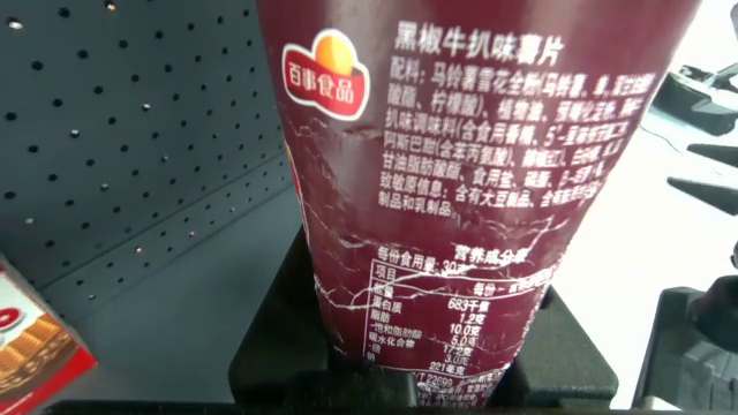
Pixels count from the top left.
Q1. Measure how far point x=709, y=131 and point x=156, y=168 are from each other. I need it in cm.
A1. 198.1 centimetres

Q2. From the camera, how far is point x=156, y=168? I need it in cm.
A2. 30.0 centimetres

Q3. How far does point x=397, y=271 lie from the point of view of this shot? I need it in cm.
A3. 6.0 centimetres

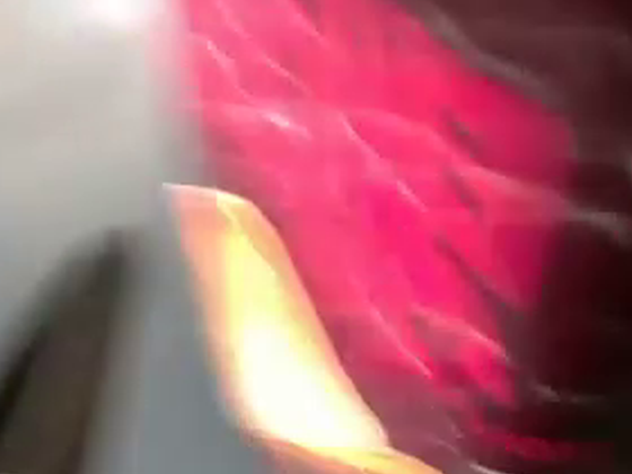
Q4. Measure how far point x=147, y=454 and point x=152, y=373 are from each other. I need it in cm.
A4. 2.5 centimetres

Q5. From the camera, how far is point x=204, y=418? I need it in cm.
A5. 20.4 centimetres

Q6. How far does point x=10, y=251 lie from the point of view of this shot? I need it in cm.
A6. 25.4 centimetres

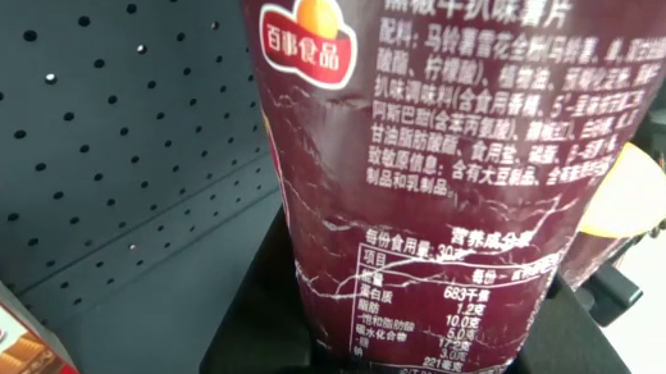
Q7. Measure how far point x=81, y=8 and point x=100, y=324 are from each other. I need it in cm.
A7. 21.9 centimetres

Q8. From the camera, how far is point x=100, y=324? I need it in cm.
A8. 31.0 centimetres

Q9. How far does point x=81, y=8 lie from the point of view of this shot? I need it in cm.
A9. 20.6 centimetres

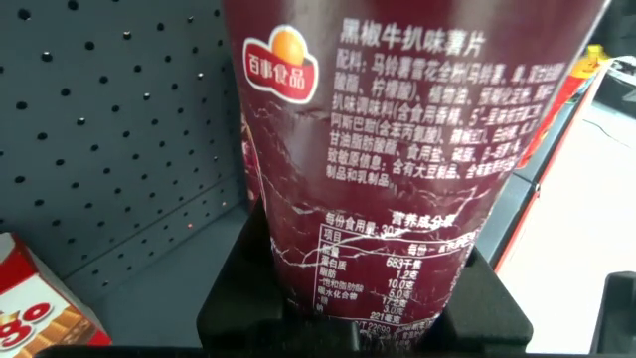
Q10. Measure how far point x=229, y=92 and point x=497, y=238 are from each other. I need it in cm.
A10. 39.5 centimetres

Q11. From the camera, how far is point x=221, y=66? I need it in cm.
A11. 28.3 centimetres

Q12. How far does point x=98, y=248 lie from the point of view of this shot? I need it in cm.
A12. 28.5 centimetres

